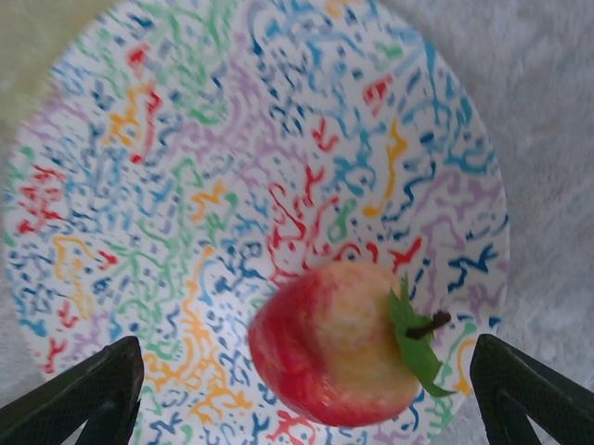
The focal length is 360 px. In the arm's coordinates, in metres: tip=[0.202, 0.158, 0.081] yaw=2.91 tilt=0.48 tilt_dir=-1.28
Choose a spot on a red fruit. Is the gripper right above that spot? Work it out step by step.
Red fruit: at (339, 357)
Spot straight below the gripper: (324, 330)
Error right in the image ≈ 0.004 m
Error up in the image ≈ -0.008 m
Image right, in the arm's axes = (cos(yaw), sin(yaw)) = (cos(2.91), sin(2.91)) = (-0.973, 0.230)
Image up, in the arm's axes = (-sin(yaw), cos(yaw)) = (-0.230, -0.973)
Move = error right * image right + error up * image up = 0.004 * (-0.973, 0.230) + (-0.008) * (-0.230, -0.973) = (-0.002, 0.009) m
Target = tip + move = (0.202, 0.158) + (-0.002, 0.009) = (0.200, 0.167) m
Length of the move = sqrt((-0.002)^2 + 0.009^2) = 0.009 m
Lined up (within 0.02 m)? 0.009 < 0.02, so yes
